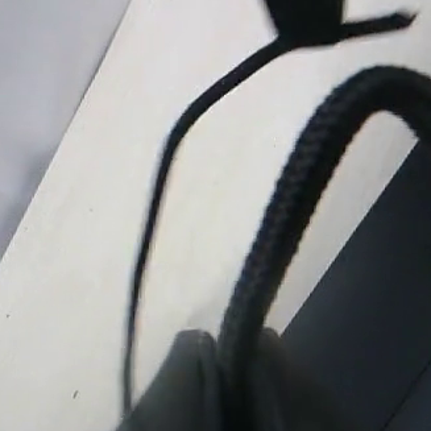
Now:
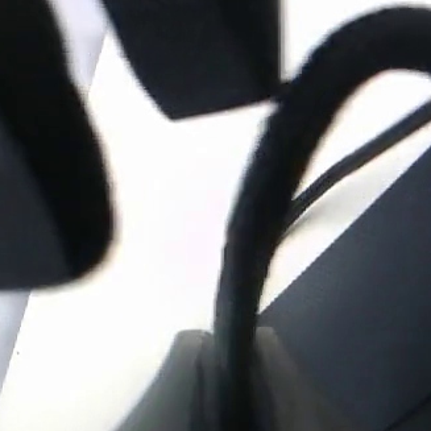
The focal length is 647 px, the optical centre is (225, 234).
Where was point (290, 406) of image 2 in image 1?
on the gripper
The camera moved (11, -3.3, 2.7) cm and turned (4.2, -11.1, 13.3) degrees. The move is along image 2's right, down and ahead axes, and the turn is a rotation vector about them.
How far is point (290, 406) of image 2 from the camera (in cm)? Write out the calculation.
Same point in image 1: it moves with the camera, so can't triangulate
Estimated depth ≈ 8.6 cm
